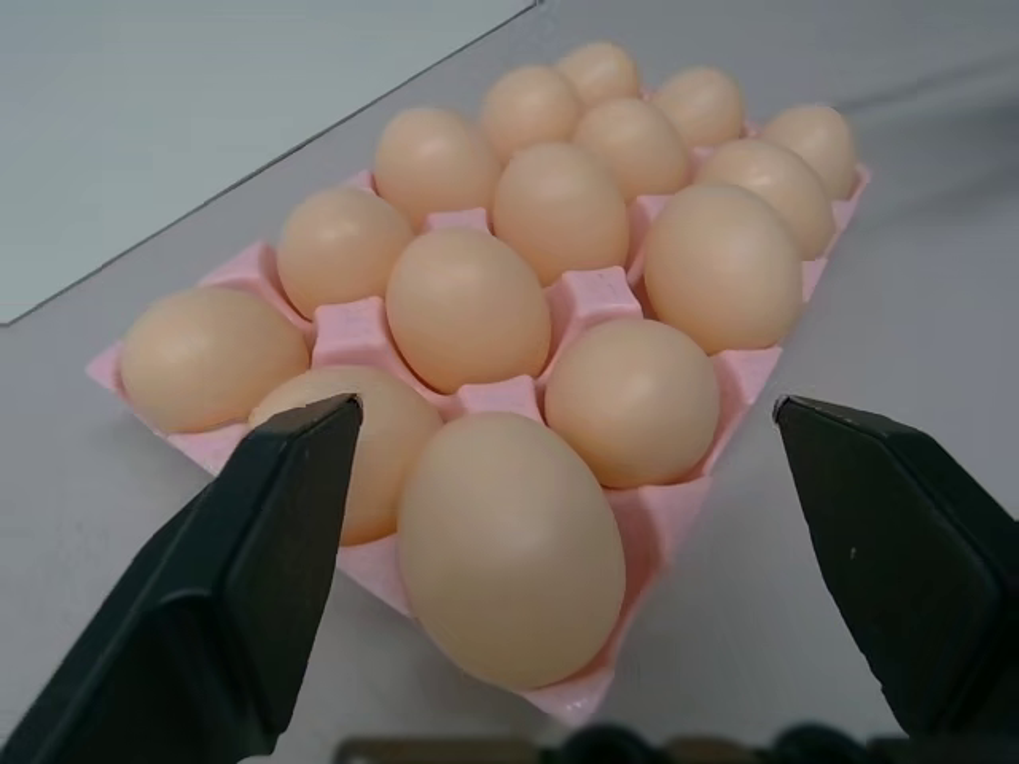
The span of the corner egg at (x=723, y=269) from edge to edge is 3.8 centimetres.
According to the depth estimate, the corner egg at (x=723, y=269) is 14.8 centimetres from the camera.
